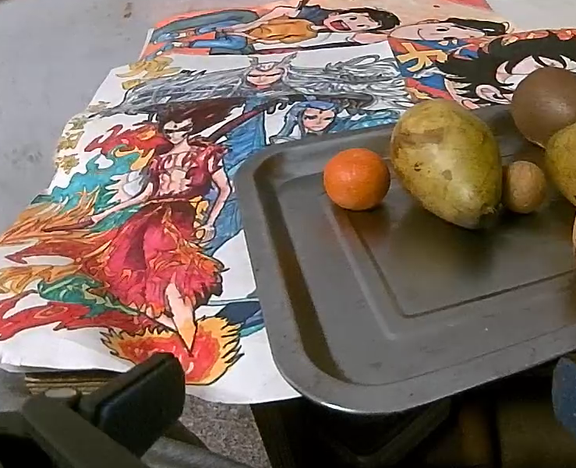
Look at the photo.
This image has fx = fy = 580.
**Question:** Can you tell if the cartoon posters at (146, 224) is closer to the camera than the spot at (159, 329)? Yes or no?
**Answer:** no

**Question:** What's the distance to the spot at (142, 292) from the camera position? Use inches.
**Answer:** 10.8 inches

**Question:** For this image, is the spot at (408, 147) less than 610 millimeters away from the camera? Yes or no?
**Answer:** yes

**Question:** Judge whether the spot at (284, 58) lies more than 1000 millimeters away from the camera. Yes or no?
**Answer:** no

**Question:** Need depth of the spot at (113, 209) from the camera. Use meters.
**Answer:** 0.338 meters

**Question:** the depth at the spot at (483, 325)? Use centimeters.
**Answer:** 21.8 centimeters

